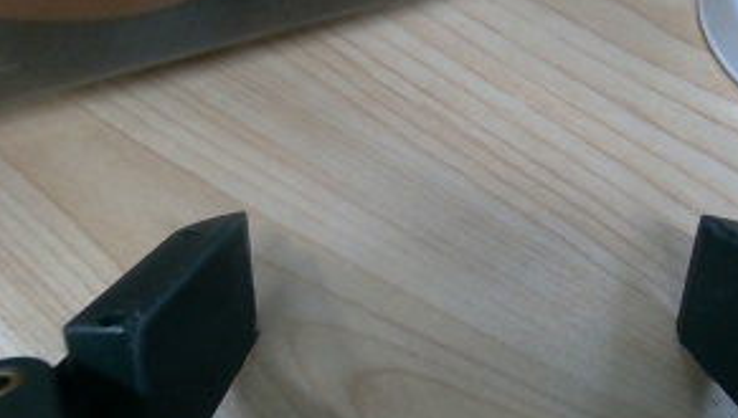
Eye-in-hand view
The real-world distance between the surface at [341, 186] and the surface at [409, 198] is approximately 15 millimetres.
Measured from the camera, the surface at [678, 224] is 107 millimetres away.
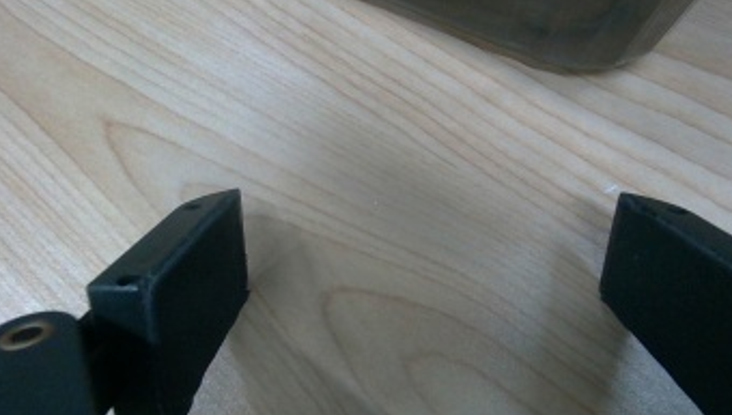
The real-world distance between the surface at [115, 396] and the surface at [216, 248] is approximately 25 millimetres.
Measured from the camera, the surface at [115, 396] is 63 millimetres away.
